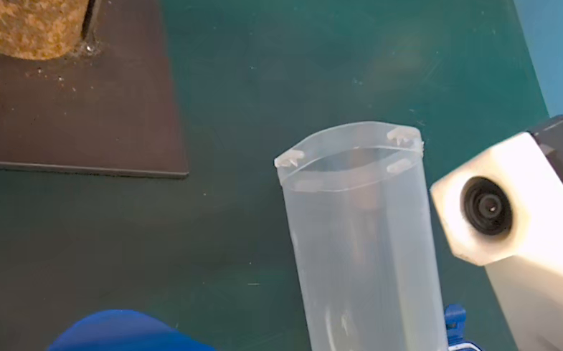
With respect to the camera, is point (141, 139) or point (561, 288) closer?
point (561, 288)

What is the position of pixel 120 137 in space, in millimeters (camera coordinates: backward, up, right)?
(-236, 13, -70)

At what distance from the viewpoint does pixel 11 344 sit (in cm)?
18.6

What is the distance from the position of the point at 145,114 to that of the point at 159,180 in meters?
0.03

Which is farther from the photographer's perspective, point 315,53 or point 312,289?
point 315,53

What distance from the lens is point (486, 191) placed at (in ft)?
0.46

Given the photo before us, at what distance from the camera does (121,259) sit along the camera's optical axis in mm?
218

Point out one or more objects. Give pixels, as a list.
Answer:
- empty jar (363, 281)

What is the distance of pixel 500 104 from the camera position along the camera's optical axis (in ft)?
1.40

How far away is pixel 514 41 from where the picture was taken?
47.3 cm

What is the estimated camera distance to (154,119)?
0.811 feet

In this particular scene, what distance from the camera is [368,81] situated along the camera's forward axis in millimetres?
342

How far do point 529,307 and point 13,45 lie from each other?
21.9 centimetres

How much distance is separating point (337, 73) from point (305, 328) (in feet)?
0.52

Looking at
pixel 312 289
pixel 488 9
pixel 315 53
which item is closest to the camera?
pixel 312 289

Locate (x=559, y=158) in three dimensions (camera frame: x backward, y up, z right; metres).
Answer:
(-0.133, 0.004, 0.081)

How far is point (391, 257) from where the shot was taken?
0.21m

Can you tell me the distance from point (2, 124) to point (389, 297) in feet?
0.56
